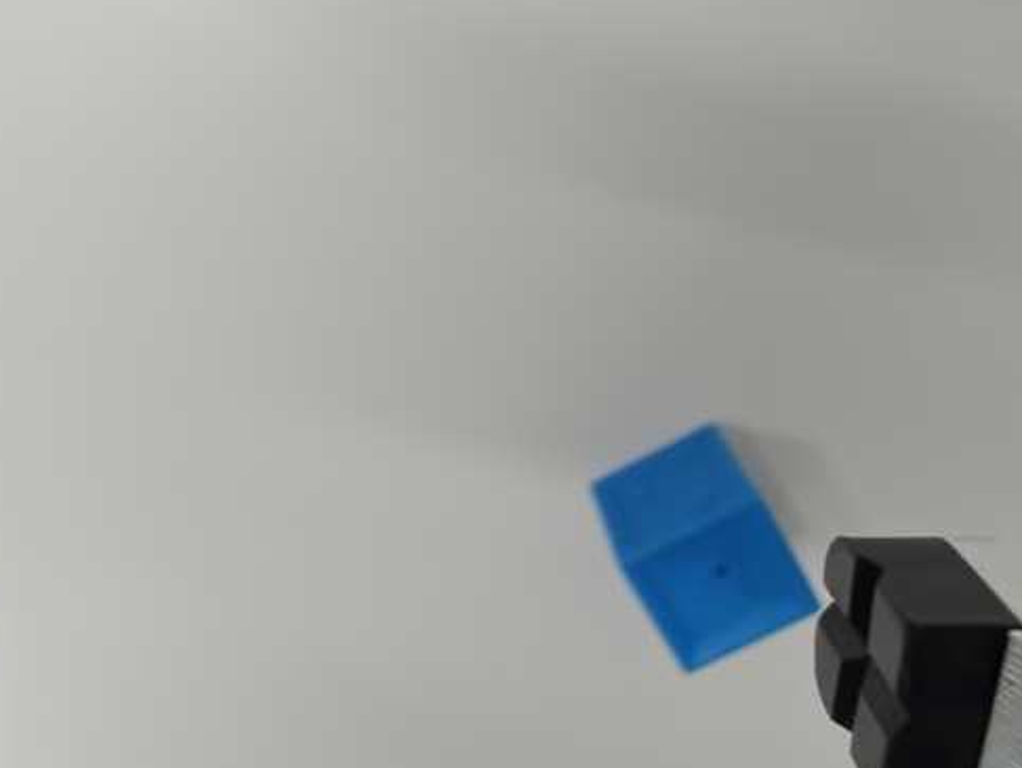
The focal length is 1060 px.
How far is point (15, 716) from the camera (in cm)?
43.8
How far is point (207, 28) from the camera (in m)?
0.350
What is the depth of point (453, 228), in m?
0.374
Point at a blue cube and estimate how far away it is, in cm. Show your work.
Position in the image: (711, 569)
Edge pixels: (631, 584), (770, 514)
Size in pixels = √((770 − 631)² + (584 − 514)²) = 156 px
Physical size ≈ 5.2 cm
Depth = focal length × physical size / size in pixels = 1060 × 5.2 / 156 = 35.3 cm
